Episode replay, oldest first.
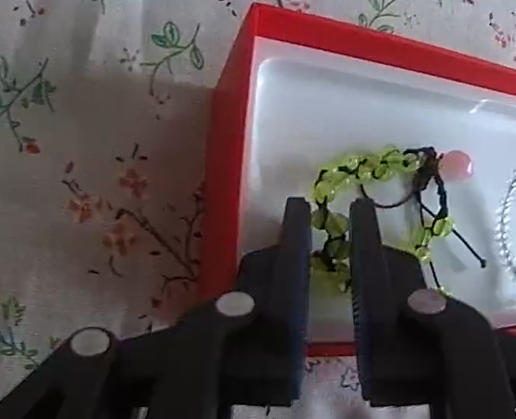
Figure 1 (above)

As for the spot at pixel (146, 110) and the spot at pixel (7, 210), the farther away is the spot at pixel (146, 110).
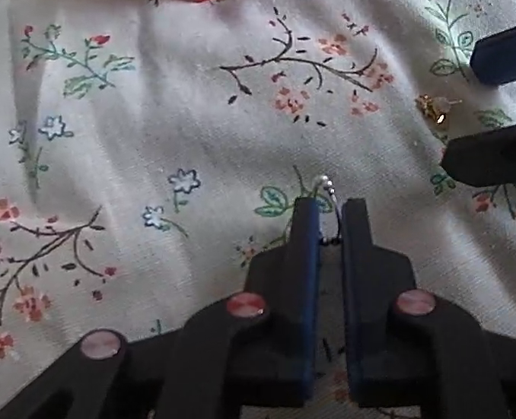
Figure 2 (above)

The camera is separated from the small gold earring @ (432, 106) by 13.9 centimetres.
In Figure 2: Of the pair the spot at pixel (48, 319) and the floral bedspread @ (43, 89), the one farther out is the floral bedspread @ (43, 89).
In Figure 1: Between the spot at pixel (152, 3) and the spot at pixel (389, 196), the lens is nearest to the spot at pixel (389, 196).
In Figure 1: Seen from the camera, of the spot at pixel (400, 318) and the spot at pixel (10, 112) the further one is the spot at pixel (10, 112).
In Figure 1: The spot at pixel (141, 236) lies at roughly 15.0 centimetres from the camera.
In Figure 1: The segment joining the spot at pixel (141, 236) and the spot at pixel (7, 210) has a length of 4.5 centimetres.
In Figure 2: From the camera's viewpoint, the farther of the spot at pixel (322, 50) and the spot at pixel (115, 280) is the spot at pixel (322, 50).
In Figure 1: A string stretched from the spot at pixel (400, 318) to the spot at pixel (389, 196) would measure 6.8 centimetres.
